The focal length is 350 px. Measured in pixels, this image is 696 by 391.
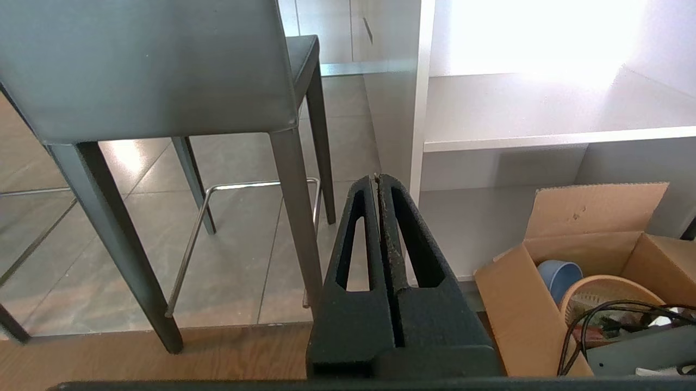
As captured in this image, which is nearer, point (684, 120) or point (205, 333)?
point (684, 120)

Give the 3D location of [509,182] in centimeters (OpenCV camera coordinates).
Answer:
(45.3, -4.3, 98.5)

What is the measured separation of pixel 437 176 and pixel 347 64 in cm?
149.4

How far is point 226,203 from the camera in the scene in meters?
1.219

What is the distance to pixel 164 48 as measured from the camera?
41.1 centimetres

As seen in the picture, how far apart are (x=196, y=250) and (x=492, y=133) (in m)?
0.884

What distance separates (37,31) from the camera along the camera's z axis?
396 millimetres

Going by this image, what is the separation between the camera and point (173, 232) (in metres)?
1.109

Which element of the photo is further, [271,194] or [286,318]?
[271,194]

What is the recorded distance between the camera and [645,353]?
1.604 ft

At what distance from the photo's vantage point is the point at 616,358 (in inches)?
19.49

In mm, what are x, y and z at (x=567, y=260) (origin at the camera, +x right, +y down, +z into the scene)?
(447, 130, 708)

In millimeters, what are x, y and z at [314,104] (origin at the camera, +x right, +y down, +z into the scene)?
(-87, -229, 850)

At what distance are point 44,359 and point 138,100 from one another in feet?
2.398

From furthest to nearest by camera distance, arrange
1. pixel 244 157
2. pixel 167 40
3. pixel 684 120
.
1. pixel 244 157
2. pixel 684 120
3. pixel 167 40

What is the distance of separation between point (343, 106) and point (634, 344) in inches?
62.63

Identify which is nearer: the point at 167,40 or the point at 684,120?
the point at 167,40

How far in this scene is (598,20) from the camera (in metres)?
0.733

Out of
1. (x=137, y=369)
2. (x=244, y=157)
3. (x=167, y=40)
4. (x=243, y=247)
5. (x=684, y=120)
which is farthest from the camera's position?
(x=244, y=157)

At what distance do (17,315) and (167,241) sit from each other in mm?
385

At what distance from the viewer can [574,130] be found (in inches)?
21.83

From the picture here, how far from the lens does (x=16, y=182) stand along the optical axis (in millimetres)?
1400

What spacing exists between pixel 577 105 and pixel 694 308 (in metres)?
0.379
